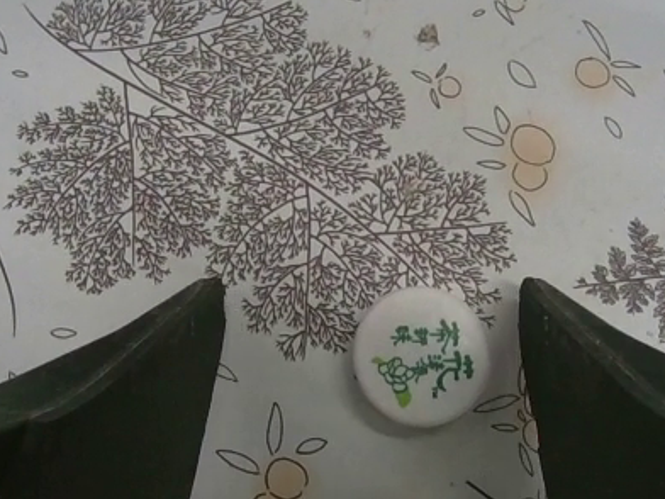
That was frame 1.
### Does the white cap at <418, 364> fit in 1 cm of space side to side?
No

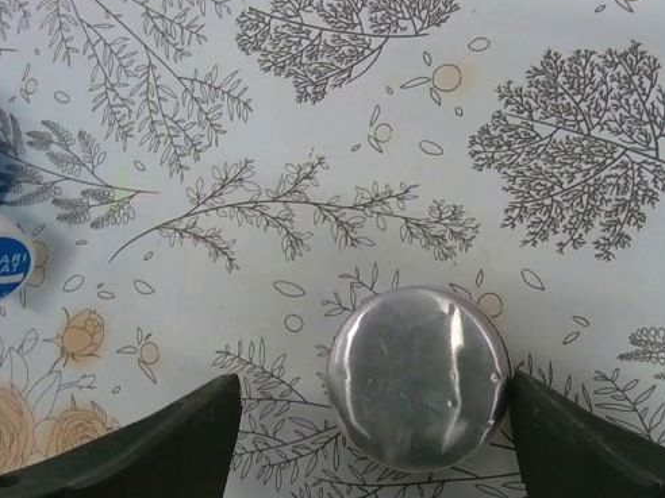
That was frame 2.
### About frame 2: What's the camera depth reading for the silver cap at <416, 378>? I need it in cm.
14.6 cm

